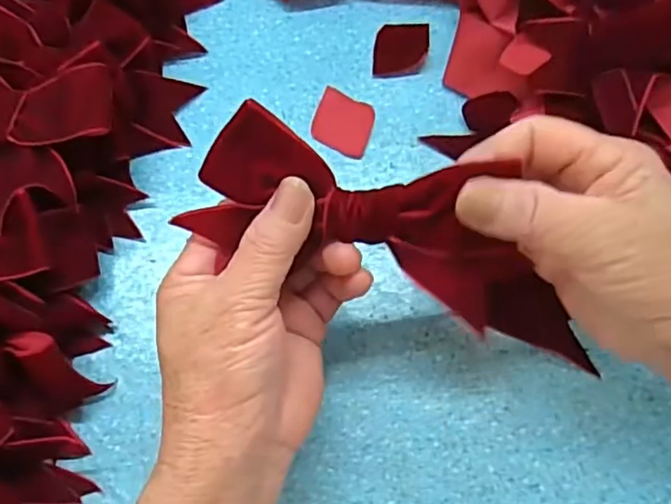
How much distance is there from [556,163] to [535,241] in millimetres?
37

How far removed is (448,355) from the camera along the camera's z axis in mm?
310

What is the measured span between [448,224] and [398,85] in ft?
0.477

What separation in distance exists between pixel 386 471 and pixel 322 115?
0.197m

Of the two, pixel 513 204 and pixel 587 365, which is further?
pixel 587 365

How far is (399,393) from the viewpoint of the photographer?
11.94 inches

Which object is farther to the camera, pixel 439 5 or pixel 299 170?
pixel 439 5

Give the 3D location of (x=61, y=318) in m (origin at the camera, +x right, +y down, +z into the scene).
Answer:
(-0.138, 0.034, 0.314)

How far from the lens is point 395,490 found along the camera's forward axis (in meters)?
0.288

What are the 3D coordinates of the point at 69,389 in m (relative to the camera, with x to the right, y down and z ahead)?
(-0.126, 0.065, 0.296)

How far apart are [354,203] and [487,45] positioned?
0.176 meters

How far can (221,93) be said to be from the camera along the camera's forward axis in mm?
371

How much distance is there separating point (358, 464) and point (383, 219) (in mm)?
121

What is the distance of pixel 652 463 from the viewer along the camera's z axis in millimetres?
290

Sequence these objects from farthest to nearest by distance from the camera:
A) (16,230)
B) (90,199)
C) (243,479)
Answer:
1. (90,199)
2. (16,230)
3. (243,479)

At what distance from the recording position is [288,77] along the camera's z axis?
0.374 metres

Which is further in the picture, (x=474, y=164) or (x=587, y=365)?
(x=587, y=365)

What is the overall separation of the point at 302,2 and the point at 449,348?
23.3 centimetres

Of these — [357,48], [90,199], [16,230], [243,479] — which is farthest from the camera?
[357,48]

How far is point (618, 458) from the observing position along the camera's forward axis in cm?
29.0

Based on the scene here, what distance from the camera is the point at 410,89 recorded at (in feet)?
1.205

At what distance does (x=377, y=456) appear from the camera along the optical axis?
29.3 centimetres

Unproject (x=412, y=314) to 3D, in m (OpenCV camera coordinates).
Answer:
(0.039, 0.032, 0.317)
